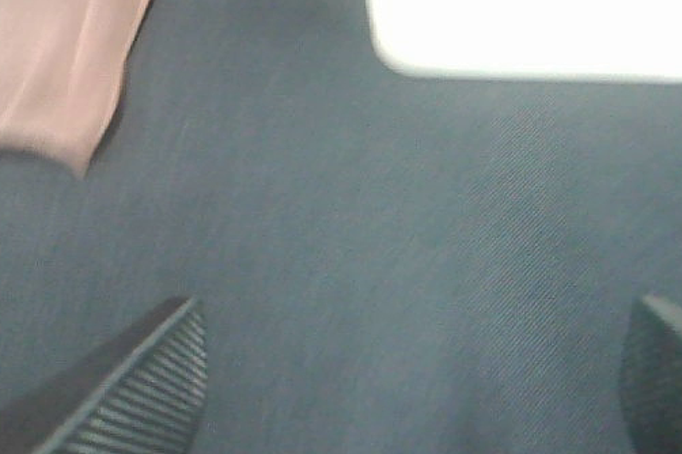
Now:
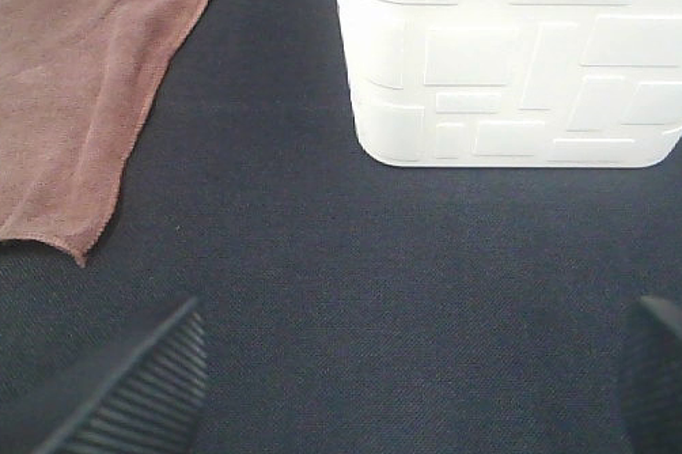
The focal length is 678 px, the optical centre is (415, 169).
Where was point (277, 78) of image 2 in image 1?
out of view
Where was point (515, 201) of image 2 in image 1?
[542, 115]
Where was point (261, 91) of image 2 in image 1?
out of view
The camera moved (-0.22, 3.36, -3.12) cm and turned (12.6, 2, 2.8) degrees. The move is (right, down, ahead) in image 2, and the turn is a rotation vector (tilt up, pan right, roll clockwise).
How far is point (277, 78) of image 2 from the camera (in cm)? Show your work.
In image 1: out of view, so can't triangulate
Depth ≈ 51.1 cm
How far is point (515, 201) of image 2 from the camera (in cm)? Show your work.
In image 1: (542, 115)
Lens distortion: small
With the camera's turn undone = (542, 115) rotated by (-12.6, -2, -2.8) degrees = (519, 259)
Parallax in y = 259 - 201 = 58 px
Pixels from centre = 259 - 169 = 90 px
Depth = (focal length × move down - pixels from centre × move ahead) / parallax = (678 × 3.36 - 90 × (-3.12)) / 58 = (2278.08 - (-280.8)) / 58 = 2558.88 / 58 = 44.1 cm
